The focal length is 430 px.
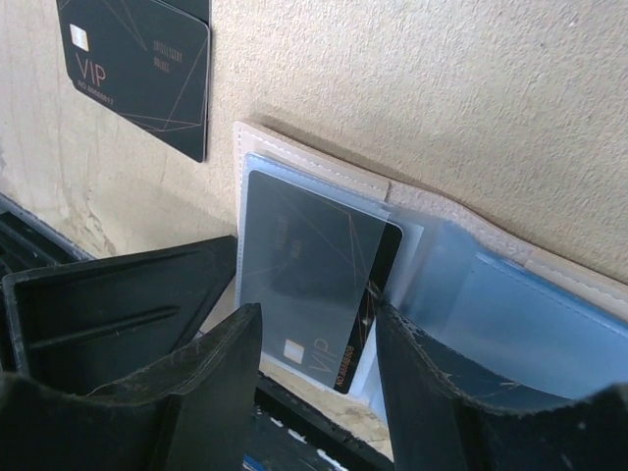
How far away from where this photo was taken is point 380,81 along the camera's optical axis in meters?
0.119

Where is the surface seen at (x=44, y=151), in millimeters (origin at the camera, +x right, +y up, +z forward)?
(-161, 50, 256)

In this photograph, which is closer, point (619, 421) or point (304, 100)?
point (619, 421)

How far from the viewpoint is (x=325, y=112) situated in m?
0.133

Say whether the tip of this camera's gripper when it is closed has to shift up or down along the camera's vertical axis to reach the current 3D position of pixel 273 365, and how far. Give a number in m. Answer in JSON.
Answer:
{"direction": "down", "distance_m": 0.038}

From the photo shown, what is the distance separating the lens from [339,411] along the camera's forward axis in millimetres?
203

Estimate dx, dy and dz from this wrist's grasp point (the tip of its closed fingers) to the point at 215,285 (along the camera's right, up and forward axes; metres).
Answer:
(-0.040, 0.009, 0.021)

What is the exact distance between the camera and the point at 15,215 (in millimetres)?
335

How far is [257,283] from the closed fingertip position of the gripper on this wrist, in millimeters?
32

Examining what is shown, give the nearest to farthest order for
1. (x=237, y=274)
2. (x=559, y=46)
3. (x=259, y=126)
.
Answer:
(x=559, y=46) → (x=259, y=126) → (x=237, y=274)

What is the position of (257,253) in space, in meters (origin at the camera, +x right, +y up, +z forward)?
(-0.021, -0.007, 0.160)

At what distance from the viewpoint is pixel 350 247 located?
138 mm

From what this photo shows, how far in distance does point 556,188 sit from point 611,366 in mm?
52

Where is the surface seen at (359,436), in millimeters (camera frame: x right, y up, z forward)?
(22, -96, 203)

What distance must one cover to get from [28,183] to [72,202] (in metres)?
0.053

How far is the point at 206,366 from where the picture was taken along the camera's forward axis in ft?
0.282

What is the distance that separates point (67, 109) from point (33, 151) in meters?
0.066

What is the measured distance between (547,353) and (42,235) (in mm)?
341

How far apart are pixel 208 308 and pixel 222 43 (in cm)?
9.6

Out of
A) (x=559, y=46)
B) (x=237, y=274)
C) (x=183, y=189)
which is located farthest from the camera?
(x=183, y=189)

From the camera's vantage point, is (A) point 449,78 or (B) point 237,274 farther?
(B) point 237,274

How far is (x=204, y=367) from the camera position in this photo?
8.5 cm

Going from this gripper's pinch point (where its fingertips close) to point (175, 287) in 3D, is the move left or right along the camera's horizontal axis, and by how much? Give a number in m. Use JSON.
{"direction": "left", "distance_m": 0.054}

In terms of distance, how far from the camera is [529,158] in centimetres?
10.5

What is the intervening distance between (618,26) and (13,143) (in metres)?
0.322

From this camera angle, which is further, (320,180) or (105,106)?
(105,106)

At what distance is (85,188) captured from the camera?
24.8 cm
